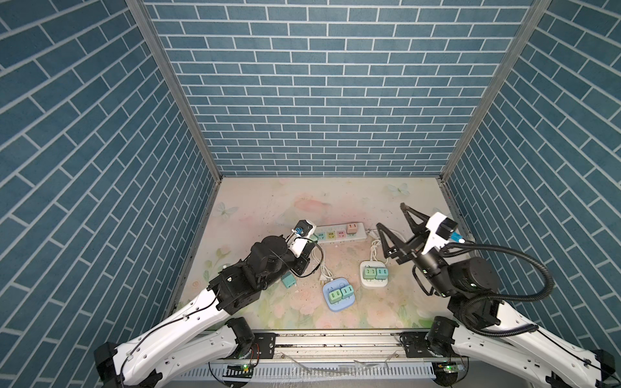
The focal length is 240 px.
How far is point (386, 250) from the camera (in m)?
0.534
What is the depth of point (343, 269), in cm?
91.8
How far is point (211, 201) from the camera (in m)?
1.195
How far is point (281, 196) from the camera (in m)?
1.164
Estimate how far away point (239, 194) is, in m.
1.160
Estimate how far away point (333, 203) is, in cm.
111.6
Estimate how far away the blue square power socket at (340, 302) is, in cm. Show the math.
Real size ~ 10.5 cm
Edges: (325, 304), (355, 301)
Size in pixels = sqrt((355 - 325)**2 + (304 - 301)**2) = 30 px
Depth = focal length * real size / size in pixels = 240 * 10.5 / 30 = 84.0 cm
